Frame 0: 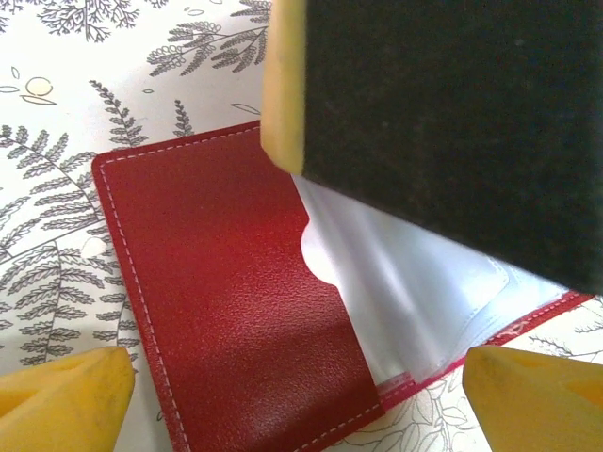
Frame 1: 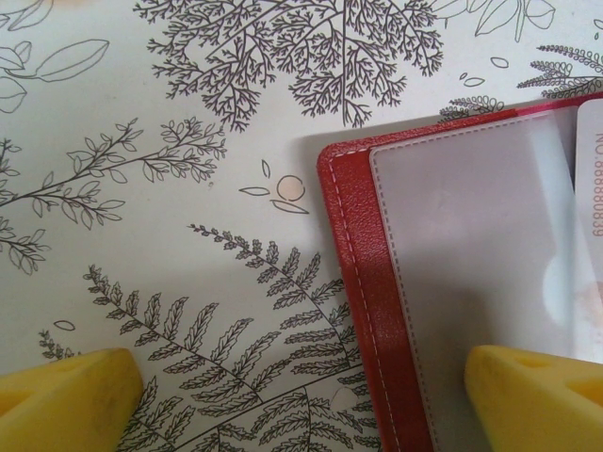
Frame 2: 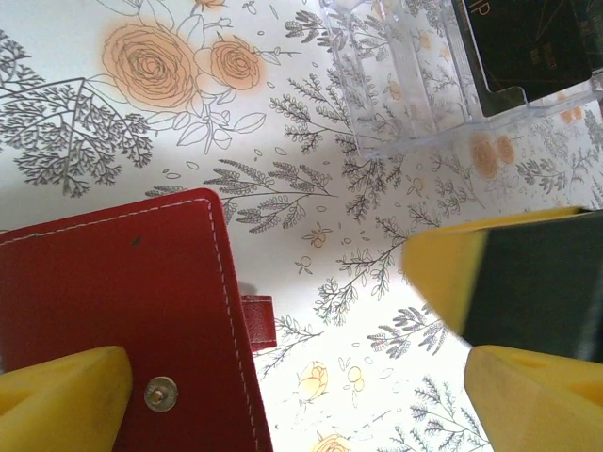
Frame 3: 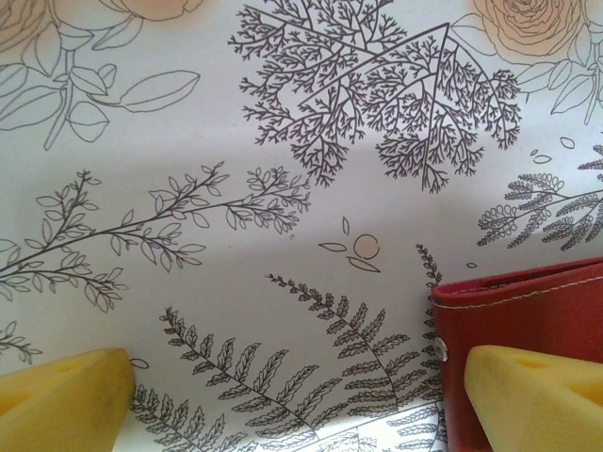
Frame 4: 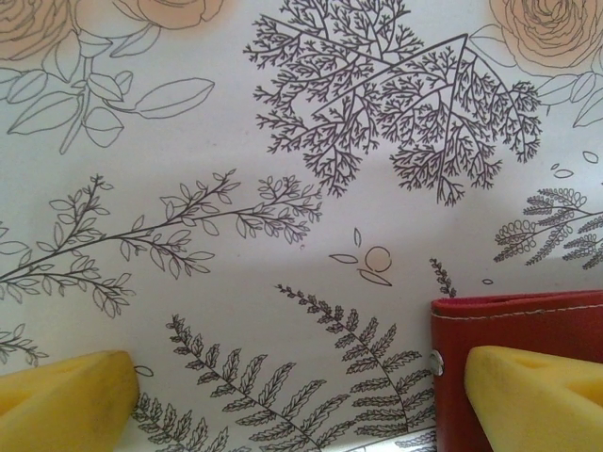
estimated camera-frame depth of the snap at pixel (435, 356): 9.9 centimeters
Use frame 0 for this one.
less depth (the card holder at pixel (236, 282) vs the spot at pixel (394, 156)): the spot at pixel (394, 156)
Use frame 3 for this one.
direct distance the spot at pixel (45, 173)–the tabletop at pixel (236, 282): 5.4 centimeters
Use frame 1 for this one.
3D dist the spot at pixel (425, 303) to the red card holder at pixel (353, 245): 2.4 centimeters
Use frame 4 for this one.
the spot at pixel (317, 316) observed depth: 9.9 centimeters
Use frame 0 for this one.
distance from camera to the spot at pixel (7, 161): 11.2 centimeters
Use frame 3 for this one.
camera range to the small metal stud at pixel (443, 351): 9.9 centimeters
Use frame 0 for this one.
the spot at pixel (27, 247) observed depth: 10.7 centimeters
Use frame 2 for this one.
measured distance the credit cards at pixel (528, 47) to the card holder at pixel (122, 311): 24.4 centimeters
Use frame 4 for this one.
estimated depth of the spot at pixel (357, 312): 10.1 centimeters
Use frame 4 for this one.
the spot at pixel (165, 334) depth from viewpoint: 9.4 centimeters
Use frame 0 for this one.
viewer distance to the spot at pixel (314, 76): 4.5 centimeters
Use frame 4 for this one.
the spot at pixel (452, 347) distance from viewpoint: 9.5 centimeters
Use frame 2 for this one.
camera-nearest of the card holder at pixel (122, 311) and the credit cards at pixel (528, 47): the card holder
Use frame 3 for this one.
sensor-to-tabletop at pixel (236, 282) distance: 9.8 centimeters
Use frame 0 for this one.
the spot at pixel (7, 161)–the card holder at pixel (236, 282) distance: 8.0 centimeters
